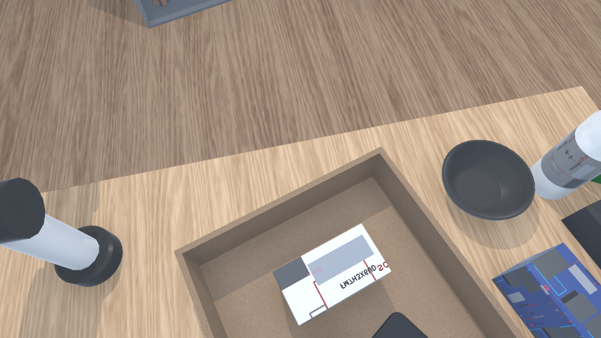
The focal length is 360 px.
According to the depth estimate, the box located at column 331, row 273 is 16.4 inches from the camera.
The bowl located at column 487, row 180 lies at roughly 21.1 inches from the camera.
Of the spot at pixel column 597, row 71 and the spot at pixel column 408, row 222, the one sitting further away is the spot at pixel column 597, row 71.
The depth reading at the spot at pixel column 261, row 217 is 18.3 inches.
